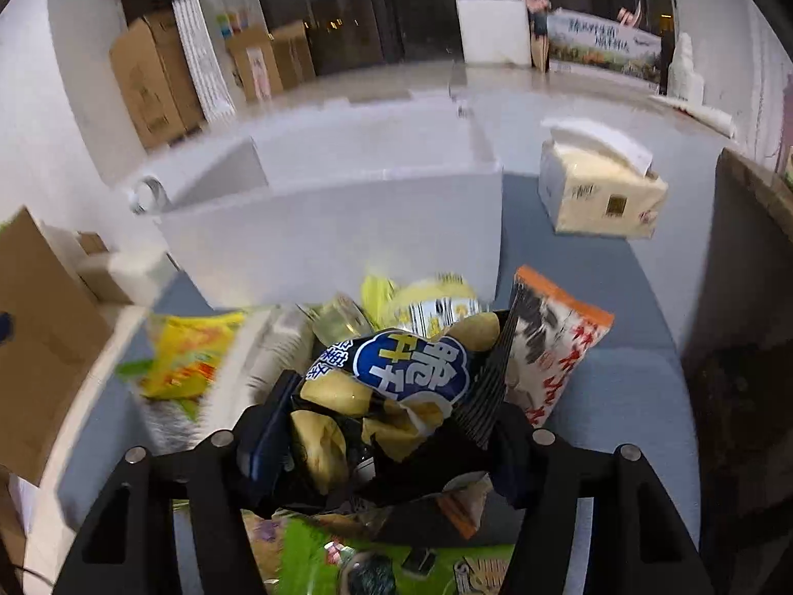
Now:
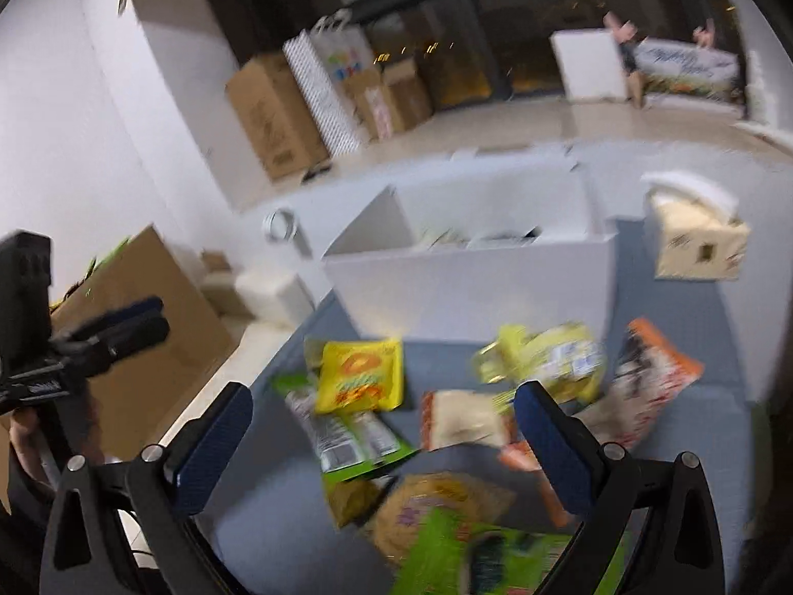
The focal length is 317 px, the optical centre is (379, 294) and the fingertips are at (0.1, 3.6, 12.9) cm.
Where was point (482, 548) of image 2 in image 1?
[365, 572]
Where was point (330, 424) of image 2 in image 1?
[167, 411]
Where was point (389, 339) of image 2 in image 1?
[240, 310]
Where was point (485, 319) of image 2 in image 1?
[350, 281]
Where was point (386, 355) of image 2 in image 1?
[231, 327]
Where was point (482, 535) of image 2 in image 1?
[362, 554]
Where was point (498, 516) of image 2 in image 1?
[380, 528]
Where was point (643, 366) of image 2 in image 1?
[544, 319]
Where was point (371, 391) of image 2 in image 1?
[203, 369]
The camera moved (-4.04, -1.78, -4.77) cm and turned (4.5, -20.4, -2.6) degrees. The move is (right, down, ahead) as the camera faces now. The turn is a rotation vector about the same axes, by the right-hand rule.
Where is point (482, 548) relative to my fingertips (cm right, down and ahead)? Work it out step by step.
In image 1: (365, 572)
Lens distortion: too large to triangulate
Depth ≈ 13.9 cm
Right of the camera ≈ 6.3 cm
Down from the camera ≈ 15.5 cm
Offset = (right, down, depth) - fingertips = (6.3, 15.5, 13.9) - (0.1, 3.6, 12.9) = (6.2, 11.9, 1.0) cm
Between the fingers? no
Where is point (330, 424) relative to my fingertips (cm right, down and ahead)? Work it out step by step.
In image 1: (167, 411)
Lens distortion: too large to triangulate
Depth ≈ 24.8 cm
Right of the camera ≈ -4.1 cm
Down from the camera ≈ 10.9 cm
Offset = (right, down, depth) - fingertips = (-4.1, 10.9, 24.8) - (0.1, 3.6, 12.9) = (-4.2, 7.3, 11.9) cm
Between the fingers? no
